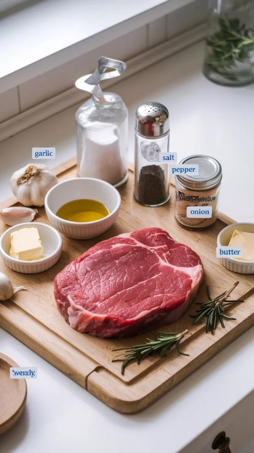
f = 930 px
Q: Range to the raw beef steak at x=129, y=283? Round it. Reply in plain English.
A: About 1.1 metres.
Q: Depth estimate for the white ceramic ramekin at x=78, y=193, please. Round it. Reply in plain English.
A: The white ceramic ramekin at x=78, y=193 sits about 1.2 metres away.
Q: does pixel x=54, y=91 sit closer to the lens than the salt shaker at x=102, y=128 does
Yes or no?
A: No
Q: Is it more than 2 metres from the camera to the rosemary sprig at x=150, y=348? Yes or no?
A: No
Q: What distance is the jar of ground pepper at x=150, y=154 from the camera at? Round it. Reply in plain English.
A: Somewhere near 1.2 metres.
Q: Depth estimate for the jar of onion powder at x=198, y=193, please. Round it. Reply in plain English.
A: 1.2 metres or so.
Q: Determine whether pixel x=207, y=355 or pixel x=189, y=125 is closer to the camera. Reply in plain English.
A: It looks like pixel x=207, y=355 is nearer.
Q: Tell me how far into the scene pixel x=201, y=78 sits, measured from the camera. Round it. Reply in plain English.
A: Somewhere near 1.5 metres.
